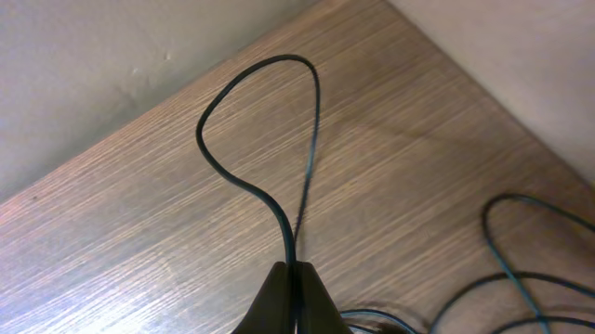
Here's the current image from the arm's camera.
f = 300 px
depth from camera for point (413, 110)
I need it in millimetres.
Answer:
Around 269mm.
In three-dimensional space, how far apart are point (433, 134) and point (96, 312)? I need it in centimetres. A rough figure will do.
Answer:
About 33cm apart.
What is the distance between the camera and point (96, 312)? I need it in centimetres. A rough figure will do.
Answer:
Looks like 25cm.
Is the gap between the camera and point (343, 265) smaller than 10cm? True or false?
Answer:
false
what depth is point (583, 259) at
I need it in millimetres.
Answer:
213mm, roughly.
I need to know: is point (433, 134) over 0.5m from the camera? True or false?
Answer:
false
